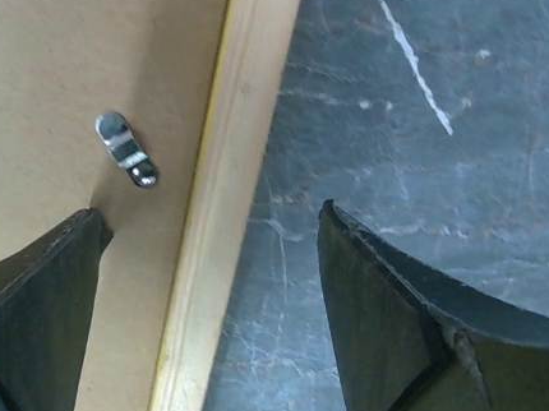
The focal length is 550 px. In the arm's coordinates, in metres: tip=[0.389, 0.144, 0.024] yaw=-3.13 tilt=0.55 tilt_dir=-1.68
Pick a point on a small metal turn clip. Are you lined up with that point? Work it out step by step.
Small metal turn clip: pixel (125, 147)
Spot straight below the gripper: (206, 205)
Offset right in the picture ≈ -0.022 m
Offset up in the picture ≈ 0.016 m
Picture right, in the arm's axes = (cos(yaw), sin(yaw)) = (cos(-3.13), sin(-3.13)) = (-1.000, -0.012)
Picture up, in the arm's axes = (-sin(yaw), cos(yaw)) = (0.012, -1.000)
Move = offset right · picture right + offset up · picture up = -0.022 · (-1.000, -0.012) + 0.016 · (0.012, -1.000) = (0.022, -0.016) m
Target = tip + move = (0.389, 0.144) + (0.022, -0.016) = (0.411, 0.128) m
Distance to move = √(0.022² + (-0.016)²) = 0.027 m
Lined up (within 0.02 m)? 0.027 ≥ 0.02, so no
